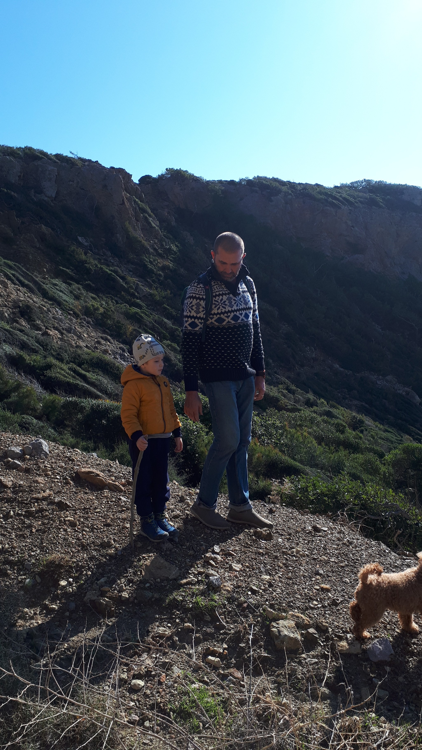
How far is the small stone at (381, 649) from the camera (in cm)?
212.1
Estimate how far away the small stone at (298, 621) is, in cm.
229.9
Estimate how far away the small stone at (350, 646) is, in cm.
215.8
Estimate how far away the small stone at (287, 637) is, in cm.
216.2
